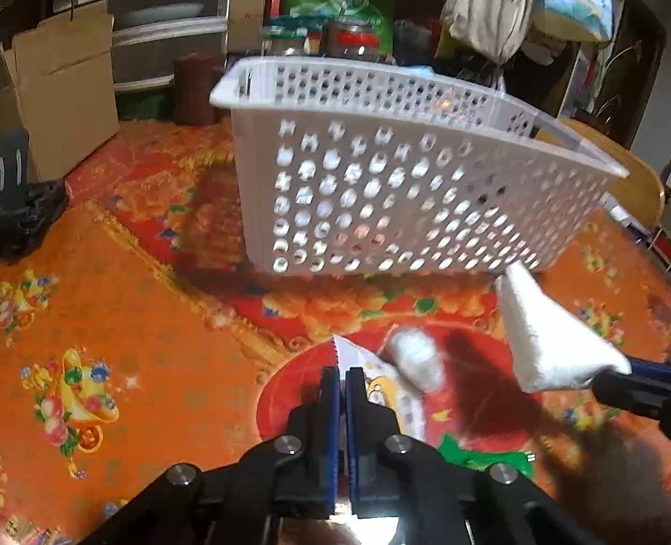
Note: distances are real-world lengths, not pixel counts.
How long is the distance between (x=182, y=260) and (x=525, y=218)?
248 mm

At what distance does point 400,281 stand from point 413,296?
0.016 metres

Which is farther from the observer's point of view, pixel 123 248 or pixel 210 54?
pixel 210 54

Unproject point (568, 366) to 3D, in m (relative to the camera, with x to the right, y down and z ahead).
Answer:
(0.106, 0.041, 0.123)

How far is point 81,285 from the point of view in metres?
0.202

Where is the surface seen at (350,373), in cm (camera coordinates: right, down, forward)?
(0.6, 3.6, 11.9)

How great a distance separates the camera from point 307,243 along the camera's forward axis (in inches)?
7.83

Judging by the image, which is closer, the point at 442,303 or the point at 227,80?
the point at 227,80

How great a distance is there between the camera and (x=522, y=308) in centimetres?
14.8

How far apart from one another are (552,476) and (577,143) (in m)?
0.274

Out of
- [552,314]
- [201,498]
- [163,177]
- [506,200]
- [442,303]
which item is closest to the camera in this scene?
[201,498]

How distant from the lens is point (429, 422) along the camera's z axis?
0.541ft

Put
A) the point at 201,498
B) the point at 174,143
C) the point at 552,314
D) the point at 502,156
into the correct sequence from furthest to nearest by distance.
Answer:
1. the point at 174,143
2. the point at 502,156
3. the point at 552,314
4. the point at 201,498

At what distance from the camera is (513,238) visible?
222mm

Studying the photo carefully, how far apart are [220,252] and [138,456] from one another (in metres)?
0.157

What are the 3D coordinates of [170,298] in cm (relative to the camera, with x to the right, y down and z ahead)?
(-10.9, 1.7, 20.7)

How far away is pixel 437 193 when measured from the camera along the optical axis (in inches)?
7.09

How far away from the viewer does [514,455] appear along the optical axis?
140mm

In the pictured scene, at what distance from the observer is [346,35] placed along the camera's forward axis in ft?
1.732

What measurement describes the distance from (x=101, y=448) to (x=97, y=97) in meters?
0.457

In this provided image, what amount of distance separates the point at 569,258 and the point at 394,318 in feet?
0.788

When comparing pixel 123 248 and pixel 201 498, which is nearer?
pixel 201 498

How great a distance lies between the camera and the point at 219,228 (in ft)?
0.878
